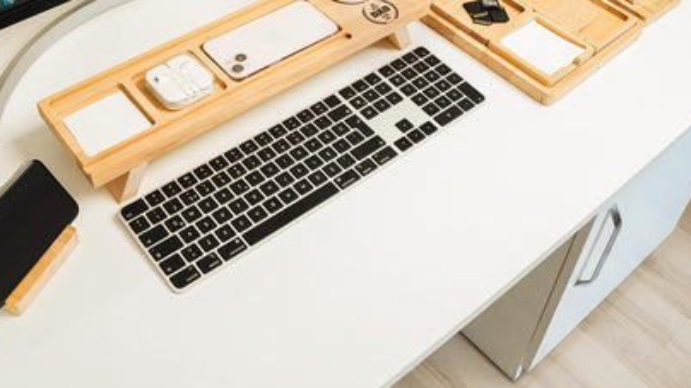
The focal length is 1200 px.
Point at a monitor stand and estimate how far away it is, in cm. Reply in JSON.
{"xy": [108, 2], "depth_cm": 143.7}
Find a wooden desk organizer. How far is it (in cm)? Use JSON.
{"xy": [226, 89], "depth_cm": 129.6}
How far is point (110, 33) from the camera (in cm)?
142.8
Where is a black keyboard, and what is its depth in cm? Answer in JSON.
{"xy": [295, 166], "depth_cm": 127.7}
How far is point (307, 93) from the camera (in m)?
1.374
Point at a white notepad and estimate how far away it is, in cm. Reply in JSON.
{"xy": [106, 123], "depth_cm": 125.9}
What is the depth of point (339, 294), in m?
1.179
